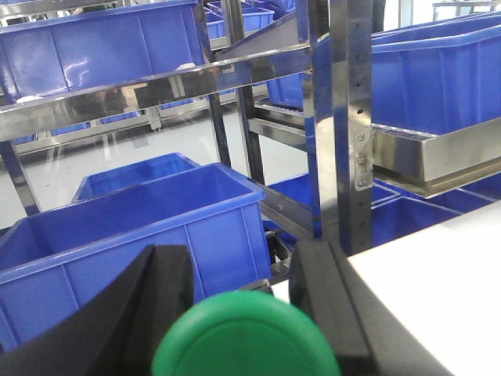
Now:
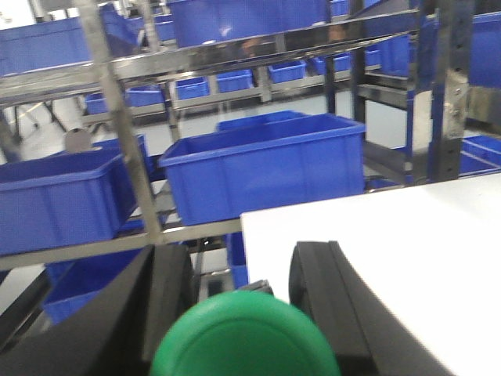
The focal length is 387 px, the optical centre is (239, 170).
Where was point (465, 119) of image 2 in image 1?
[372, 166]
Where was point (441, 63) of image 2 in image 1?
[341, 105]
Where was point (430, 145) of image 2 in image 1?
[339, 196]
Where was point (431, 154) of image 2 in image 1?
[341, 206]
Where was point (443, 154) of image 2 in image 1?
[353, 207]
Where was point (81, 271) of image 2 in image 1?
out of view
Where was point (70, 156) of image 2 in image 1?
out of view
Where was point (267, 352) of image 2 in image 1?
moved
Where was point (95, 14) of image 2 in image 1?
out of view
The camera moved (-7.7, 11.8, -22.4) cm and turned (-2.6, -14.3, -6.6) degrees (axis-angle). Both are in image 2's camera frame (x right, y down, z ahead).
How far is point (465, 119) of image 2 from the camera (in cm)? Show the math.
Match in image 1: (372, 166)
Lens distortion: small
With the camera's turn undone = (372, 166) rotated by (2.6, 14.3, 6.6) degrees = (493, 170)
Shift in y = 170 − 119 = 51 px
Pixels from centre = 170 − 170 = 0 px
Depth = (focal length × move down − pixels from centre × move ahead) / shift = (387 × 11.8 − 0 × (-22.4)) / 51 = (4566.6 − 0) / 51 = 4566.6 / 51 = 89.5 cm
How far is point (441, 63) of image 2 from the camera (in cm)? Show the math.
Match in image 1: (341, 105)
Lens distortion: small
With the camera's turn undone = (341, 105) rotated by (2.6, 14.3, 6.6) degrees = (464, 98)
Shift in y = 98 − 63 = 35 px
Pixels from centre = 98 − 170 = -72 px
Depth = (focal length × move down − pixels from centre × move ahead) / shift = (387 × 11.8 − (-72) × (-22.4)) / 35 = (4566.6 − 1612.8) / 35 = 2953.8 / 35 = 84.4 cm
